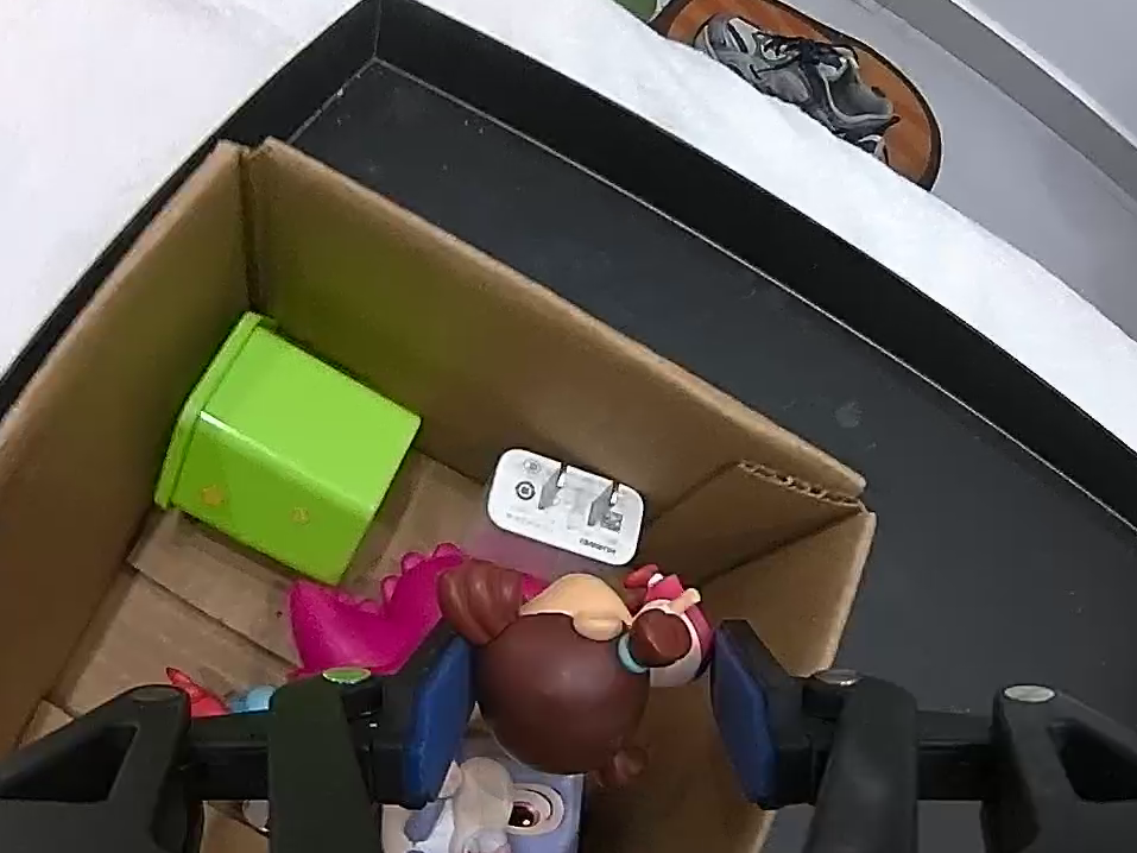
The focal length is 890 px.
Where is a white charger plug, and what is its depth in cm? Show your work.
Pixel: (572, 504)
Endpoints: (486, 497), (636, 548)
Span in pixels = sqrt((636 - 486)^2 + (548 - 497)^2) = 158 px
Actual span: about 3.7 cm
Depth = focal length * actual span / span in pixels = 890 * 3.7 / 158 = 20.8 cm
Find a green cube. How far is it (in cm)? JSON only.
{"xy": [285, 460], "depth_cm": 18.6}
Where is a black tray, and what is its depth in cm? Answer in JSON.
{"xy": [987, 497], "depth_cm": 30.9}
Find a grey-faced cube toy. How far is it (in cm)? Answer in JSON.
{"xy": [505, 816], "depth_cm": 18.1}
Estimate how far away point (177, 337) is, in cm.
17.5
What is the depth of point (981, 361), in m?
0.300
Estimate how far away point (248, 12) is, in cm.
29.0
